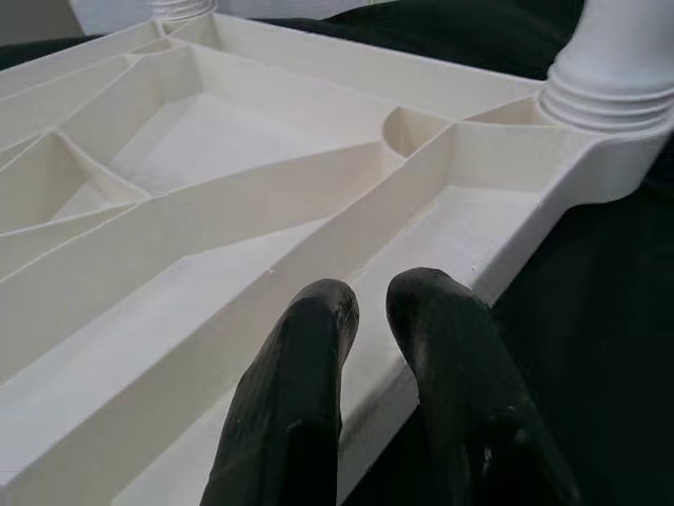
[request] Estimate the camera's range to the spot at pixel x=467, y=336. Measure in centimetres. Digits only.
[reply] 6.7
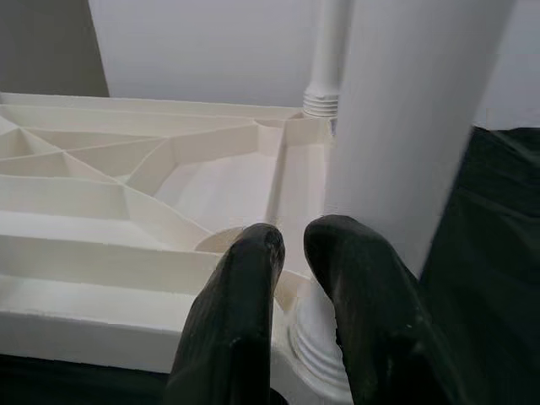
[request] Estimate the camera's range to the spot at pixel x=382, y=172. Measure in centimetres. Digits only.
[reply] 8.4
